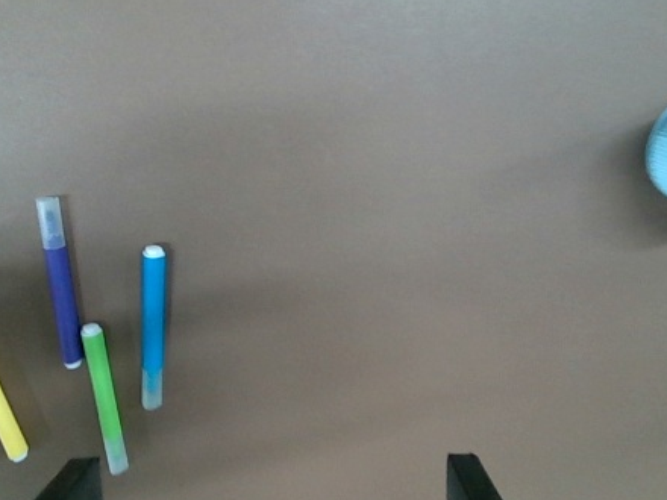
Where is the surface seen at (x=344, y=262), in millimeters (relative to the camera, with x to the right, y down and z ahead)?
(8, 9, 429)

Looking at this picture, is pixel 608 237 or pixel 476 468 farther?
pixel 608 237

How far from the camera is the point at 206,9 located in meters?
0.370

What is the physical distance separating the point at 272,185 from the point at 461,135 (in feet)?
0.439

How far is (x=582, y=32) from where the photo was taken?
383 millimetres

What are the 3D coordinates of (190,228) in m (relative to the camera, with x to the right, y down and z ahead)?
(-0.103, -0.016, 0.416)

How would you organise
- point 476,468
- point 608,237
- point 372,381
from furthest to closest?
point 372,381
point 608,237
point 476,468

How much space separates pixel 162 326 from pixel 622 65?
0.367m

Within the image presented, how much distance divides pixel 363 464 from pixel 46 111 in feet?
1.190

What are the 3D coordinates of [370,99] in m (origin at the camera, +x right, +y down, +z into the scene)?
(0.024, -0.100, 0.392)

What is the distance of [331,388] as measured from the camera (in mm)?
463

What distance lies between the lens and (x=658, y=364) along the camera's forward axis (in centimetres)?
46.6

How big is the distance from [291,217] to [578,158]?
0.203 meters

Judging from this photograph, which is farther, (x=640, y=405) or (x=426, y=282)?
(x=640, y=405)

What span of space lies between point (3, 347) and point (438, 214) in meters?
0.345

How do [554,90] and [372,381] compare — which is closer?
[554,90]

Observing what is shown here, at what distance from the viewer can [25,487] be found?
0.486 metres

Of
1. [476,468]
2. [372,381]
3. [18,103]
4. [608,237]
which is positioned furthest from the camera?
[372,381]

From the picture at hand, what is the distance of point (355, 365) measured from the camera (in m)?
0.457

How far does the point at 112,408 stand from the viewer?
0.451 meters

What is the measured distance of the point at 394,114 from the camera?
395 millimetres

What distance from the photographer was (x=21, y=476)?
48.2cm

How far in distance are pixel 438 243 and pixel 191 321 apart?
193 millimetres
